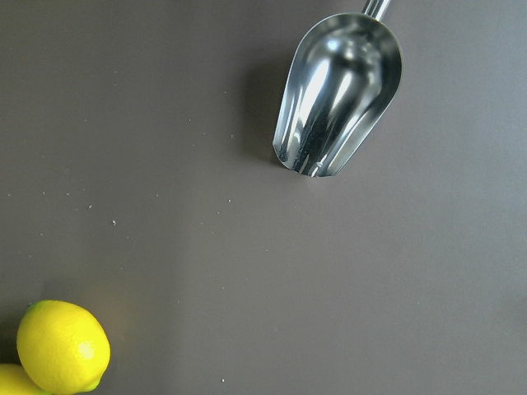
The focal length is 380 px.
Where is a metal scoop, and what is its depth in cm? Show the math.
Location: (344, 73)
Opposite edges: (291, 68), (390, 102)
Size in pixels = sqrt((390 - 291)**2 + (102 - 68)**2) = 105 px
Actual size ~ 9.4 cm
Depth = focal length * actual size / size in pixels = 380 * 9.4 / 105 = 34.0 cm
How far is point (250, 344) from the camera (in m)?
0.383
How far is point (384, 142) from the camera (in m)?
0.379
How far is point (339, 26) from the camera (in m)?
0.333
